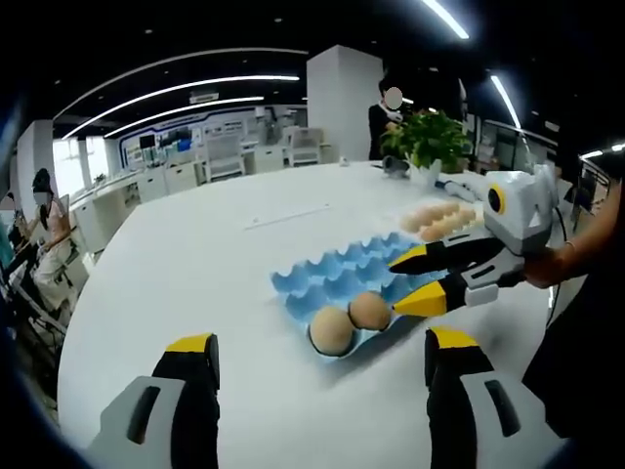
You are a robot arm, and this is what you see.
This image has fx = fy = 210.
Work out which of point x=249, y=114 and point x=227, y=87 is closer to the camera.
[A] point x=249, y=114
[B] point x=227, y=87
B
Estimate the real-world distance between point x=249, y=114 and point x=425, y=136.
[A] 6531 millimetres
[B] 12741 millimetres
A
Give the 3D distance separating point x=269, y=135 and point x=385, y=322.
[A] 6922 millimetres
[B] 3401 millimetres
B
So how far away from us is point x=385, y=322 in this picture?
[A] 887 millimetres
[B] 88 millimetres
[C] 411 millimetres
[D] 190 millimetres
D
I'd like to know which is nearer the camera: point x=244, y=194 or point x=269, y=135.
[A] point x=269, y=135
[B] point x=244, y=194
B
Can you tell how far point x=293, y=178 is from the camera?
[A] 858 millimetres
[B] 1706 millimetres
A
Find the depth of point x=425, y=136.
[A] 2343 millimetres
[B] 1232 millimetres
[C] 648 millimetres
C
